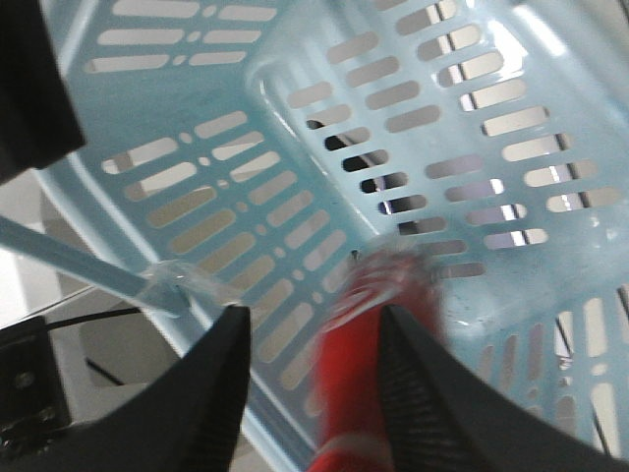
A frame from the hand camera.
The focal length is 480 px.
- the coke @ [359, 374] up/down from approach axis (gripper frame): 1.2in down
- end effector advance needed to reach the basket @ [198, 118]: 8.5in
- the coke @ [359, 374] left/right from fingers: 0.6in to the right
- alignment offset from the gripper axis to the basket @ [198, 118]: 2.9in to the left / 0.8in up
